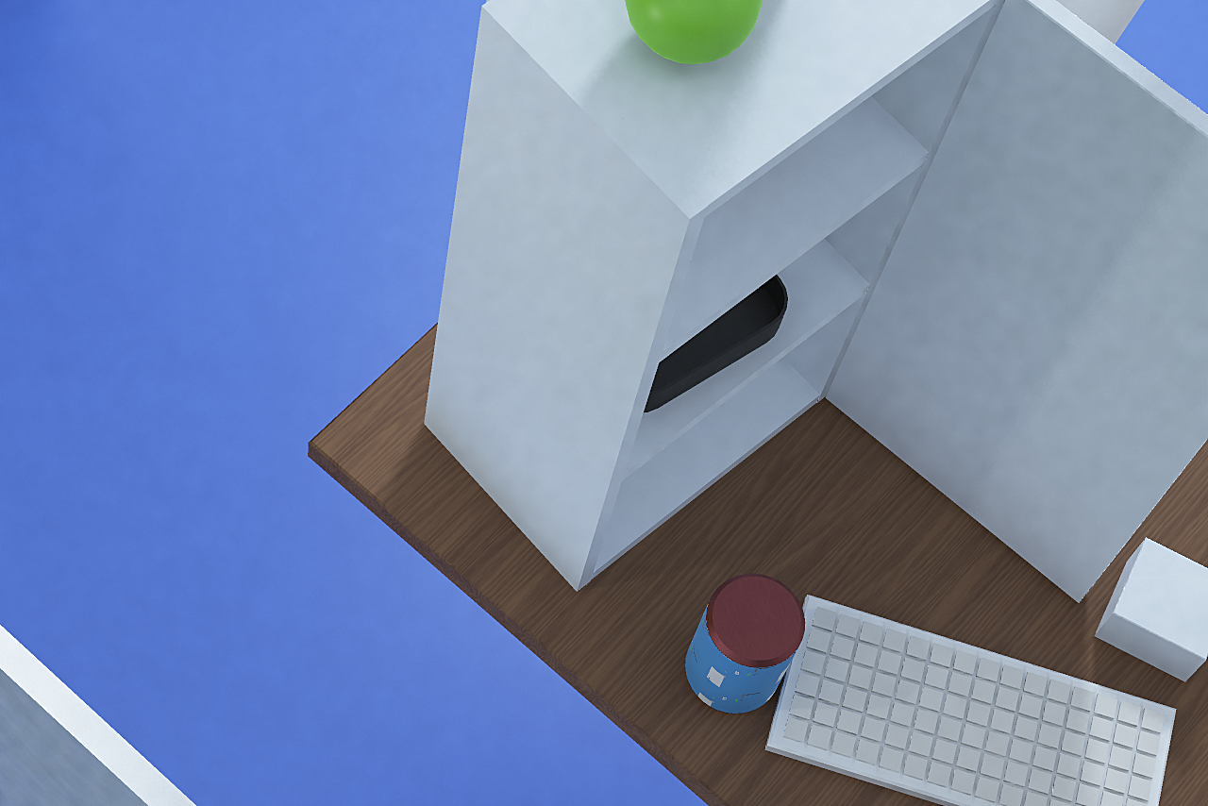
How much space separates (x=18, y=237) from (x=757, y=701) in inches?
58.96

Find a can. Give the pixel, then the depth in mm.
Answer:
(745, 643), 1862 mm

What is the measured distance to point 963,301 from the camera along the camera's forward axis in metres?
1.846

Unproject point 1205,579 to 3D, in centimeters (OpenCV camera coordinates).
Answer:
(47.1, 13.8, 199.8)

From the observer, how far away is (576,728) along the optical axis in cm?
291.7

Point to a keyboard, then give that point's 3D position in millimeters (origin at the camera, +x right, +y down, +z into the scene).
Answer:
(961,719), at (274, 243, 1960)

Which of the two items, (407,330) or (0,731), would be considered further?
(407,330)

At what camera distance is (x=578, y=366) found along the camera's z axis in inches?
67.76

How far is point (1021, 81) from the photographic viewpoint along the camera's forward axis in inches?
64.07

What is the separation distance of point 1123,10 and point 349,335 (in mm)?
1420

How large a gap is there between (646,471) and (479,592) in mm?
166

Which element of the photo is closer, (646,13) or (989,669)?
(646,13)

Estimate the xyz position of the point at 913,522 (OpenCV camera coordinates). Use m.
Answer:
(0.248, 0.096, 2.045)

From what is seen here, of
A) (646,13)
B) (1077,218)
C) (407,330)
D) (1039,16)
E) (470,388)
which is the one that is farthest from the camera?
(407,330)

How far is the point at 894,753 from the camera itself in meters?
1.938

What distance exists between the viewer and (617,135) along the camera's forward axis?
1.489 metres

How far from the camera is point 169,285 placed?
3.102m

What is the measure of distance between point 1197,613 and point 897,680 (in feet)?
0.788

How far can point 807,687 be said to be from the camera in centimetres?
195.3
